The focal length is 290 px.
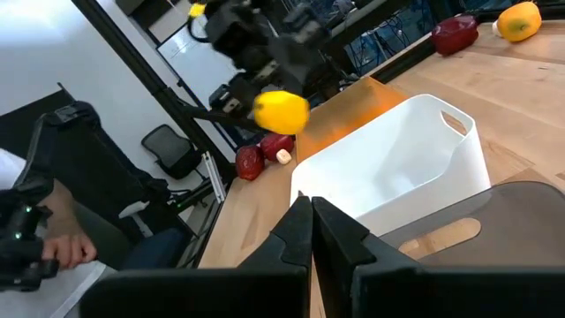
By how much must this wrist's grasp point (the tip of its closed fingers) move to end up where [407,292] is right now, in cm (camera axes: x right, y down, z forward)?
(0.5, -0.1, -7.1)

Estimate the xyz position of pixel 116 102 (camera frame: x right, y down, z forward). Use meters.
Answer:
(-1.921, -0.635, 3.172)

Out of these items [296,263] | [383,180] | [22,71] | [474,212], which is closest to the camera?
[296,263]

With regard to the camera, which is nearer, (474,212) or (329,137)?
(474,212)

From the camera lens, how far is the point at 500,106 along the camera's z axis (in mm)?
375

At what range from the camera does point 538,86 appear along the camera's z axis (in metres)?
0.363

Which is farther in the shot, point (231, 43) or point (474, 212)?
point (231, 43)

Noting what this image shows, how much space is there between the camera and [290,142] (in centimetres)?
69.9

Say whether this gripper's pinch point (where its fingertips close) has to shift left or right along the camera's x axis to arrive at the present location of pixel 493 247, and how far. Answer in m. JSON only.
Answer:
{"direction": "right", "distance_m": 0.159}

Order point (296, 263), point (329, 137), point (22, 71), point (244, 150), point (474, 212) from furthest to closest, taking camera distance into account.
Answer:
1. point (22, 71)
2. point (244, 150)
3. point (329, 137)
4. point (474, 212)
5. point (296, 263)

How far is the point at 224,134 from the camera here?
3751mm

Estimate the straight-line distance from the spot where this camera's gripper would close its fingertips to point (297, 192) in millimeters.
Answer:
250

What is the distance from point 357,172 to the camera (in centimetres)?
39.8

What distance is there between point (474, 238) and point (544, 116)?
182mm

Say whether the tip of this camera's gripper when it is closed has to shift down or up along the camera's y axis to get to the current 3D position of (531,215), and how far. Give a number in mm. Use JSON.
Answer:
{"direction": "down", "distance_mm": 28}

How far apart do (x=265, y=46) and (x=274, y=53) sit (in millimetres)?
28

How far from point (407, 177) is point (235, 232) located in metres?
0.327

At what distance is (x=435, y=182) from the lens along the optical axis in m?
0.256

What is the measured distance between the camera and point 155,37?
3.417 meters

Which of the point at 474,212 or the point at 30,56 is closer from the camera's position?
the point at 474,212

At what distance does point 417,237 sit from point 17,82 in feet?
10.677

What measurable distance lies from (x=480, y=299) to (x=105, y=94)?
3.726 m

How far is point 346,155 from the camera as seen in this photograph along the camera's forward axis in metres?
0.388

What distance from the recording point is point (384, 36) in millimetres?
3058

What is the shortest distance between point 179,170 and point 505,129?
12.203 feet

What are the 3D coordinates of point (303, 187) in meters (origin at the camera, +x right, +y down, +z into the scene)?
(0.018, 0.036, 0.380)

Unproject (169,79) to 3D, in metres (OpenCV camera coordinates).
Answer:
(-1.463, -0.981, 3.469)
